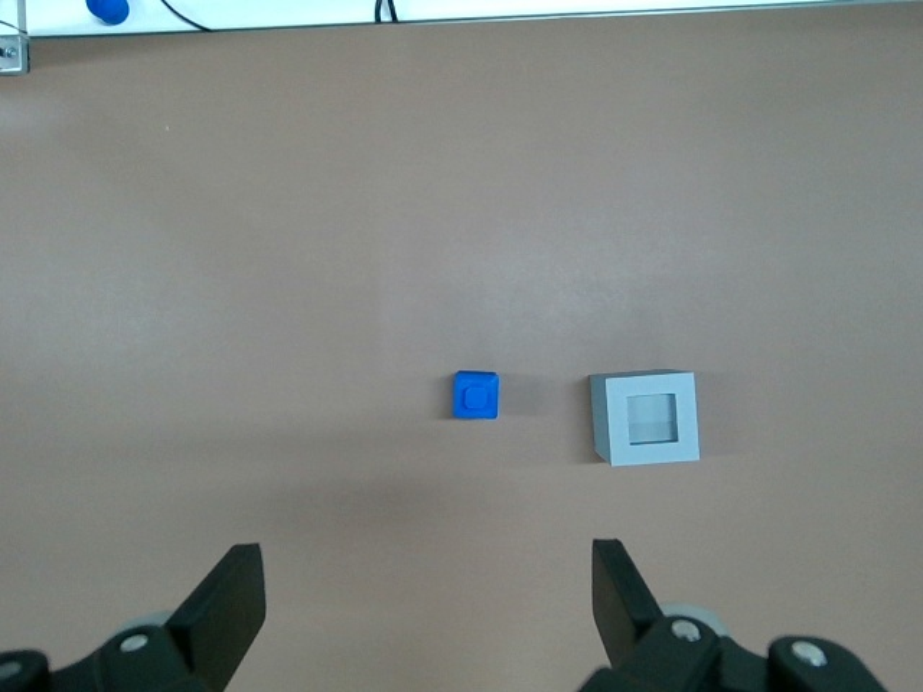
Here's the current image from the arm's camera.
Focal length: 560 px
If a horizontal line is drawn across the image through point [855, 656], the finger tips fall above it.
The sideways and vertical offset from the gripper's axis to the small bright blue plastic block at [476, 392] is 1.6 centimetres right and 4.8 centimetres down.
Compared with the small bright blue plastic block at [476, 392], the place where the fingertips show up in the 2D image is lower.
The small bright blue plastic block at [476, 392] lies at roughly 57.5 centimetres from the camera.
